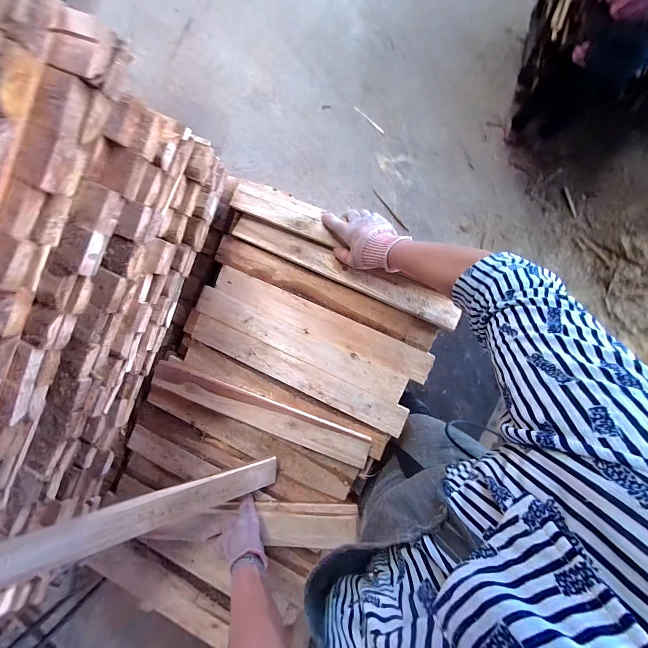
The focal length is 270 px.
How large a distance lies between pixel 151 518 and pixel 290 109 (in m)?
2.662

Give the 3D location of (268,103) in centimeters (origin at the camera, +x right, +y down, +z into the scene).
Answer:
(-44.3, -175.7, 218.5)

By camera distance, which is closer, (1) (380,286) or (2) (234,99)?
(1) (380,286)

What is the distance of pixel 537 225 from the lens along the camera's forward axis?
200.0 centimetres

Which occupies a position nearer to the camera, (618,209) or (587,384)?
(587,384)

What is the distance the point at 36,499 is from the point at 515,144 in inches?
116.89

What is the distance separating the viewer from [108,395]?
0.548m

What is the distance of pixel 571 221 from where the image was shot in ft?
6.367

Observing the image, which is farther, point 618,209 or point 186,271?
point 618,209

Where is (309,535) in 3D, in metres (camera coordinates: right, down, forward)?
(-0.029, 0.424, 0.548)

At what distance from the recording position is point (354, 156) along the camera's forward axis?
2.109m

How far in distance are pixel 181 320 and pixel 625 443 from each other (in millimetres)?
728

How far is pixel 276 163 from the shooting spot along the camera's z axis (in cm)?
218.3

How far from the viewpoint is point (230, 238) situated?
60.6 cm

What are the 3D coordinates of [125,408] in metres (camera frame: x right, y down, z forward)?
(-0.446, 0.189, 0.615)

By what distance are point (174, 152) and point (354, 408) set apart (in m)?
0.555

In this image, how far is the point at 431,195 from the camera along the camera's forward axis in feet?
6.923

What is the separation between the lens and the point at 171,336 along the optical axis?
0.661 m

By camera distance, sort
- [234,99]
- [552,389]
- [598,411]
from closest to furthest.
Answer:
[598,411] → [552,389] → [234,99]

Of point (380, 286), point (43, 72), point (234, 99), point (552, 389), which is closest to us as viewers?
point (552, 389)

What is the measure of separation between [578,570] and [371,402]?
0.436m

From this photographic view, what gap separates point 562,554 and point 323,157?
243.5 centimetres

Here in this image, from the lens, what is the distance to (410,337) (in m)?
0.553
